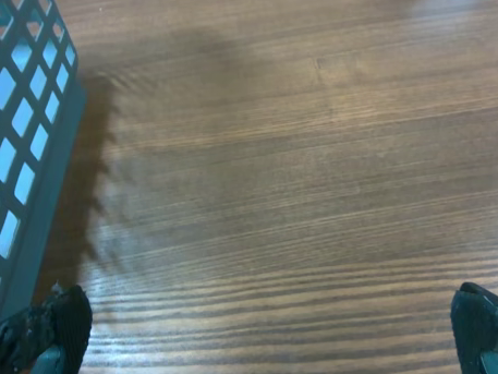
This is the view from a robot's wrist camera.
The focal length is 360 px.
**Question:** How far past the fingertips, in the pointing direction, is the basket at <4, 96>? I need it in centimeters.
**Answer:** 14.0

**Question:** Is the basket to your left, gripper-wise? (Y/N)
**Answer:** Y

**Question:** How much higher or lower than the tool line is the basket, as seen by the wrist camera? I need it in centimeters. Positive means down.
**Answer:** -2.4

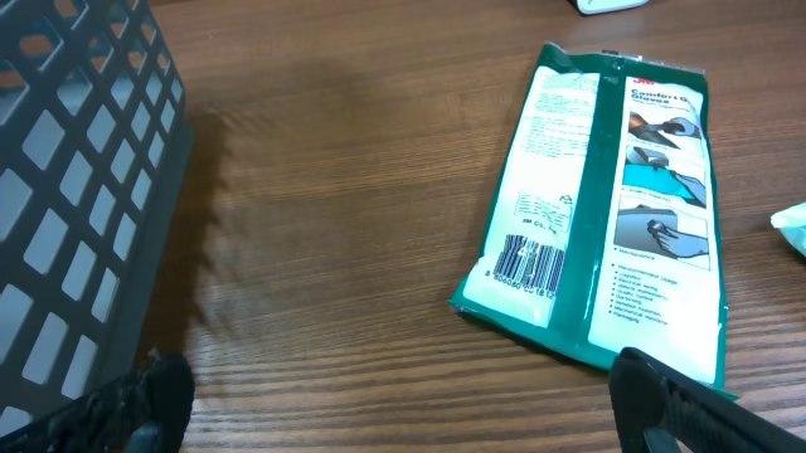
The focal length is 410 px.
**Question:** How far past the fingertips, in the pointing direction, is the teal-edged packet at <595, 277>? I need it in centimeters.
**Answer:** 12.2

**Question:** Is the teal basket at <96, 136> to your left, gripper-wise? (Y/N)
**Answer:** Y

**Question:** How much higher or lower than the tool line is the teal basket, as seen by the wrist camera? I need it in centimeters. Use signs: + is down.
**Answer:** -2.3

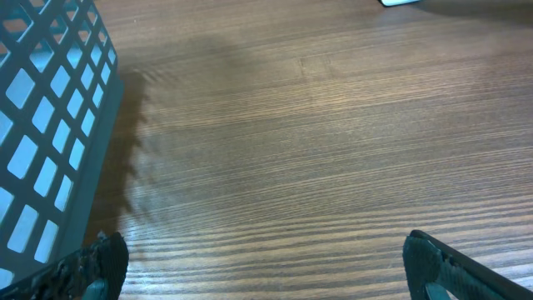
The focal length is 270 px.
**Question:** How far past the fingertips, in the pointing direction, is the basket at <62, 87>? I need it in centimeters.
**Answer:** 14.5

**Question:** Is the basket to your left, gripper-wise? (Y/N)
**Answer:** Y

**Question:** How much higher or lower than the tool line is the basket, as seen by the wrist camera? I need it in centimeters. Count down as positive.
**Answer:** -2.4

